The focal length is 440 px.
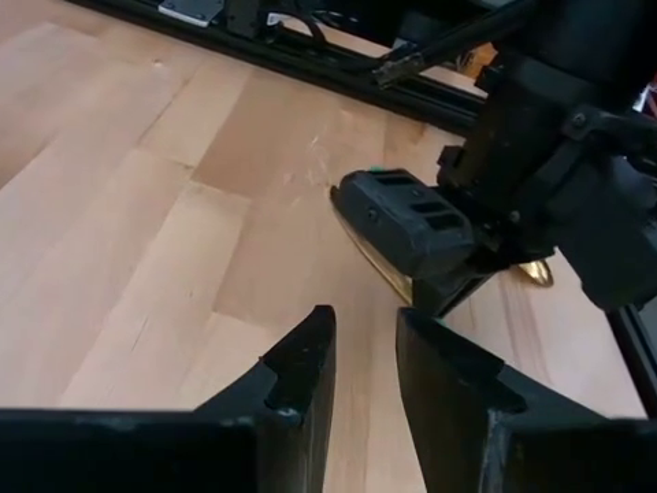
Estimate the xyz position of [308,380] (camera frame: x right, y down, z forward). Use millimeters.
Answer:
(-3, 21, 68)

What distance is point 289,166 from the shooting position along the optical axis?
35.0 centimetres

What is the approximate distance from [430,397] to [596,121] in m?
0.146

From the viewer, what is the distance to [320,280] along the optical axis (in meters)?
0.277

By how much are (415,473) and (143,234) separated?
196mm

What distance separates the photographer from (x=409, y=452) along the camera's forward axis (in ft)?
0.710

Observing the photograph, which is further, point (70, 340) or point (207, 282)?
point (207, 282)

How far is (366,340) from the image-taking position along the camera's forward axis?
0.256m

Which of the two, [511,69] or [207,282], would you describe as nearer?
[511,69]

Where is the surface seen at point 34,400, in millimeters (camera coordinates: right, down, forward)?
(-125, 65, 181)

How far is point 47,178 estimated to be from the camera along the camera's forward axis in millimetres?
266

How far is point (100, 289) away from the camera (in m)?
0.226

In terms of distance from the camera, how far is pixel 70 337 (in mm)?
204

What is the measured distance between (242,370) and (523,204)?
6.02 inches

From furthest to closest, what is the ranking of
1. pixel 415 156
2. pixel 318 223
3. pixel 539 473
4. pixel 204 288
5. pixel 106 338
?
pixel 415 156, pixel 318 223, pixel 204 288, pixel 106 338, pixel 539 473

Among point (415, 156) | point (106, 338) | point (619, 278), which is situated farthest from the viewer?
point (415, 156)

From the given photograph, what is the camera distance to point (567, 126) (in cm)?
17.8

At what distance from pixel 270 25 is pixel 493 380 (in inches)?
18.78

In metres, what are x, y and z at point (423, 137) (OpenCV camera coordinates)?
(0.096, -0.110, 0.454)

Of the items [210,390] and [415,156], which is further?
[415,156]

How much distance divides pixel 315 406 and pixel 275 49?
0.445 m

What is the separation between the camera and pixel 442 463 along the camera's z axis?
0.071 metres

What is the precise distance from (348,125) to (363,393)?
27.2 centimetres
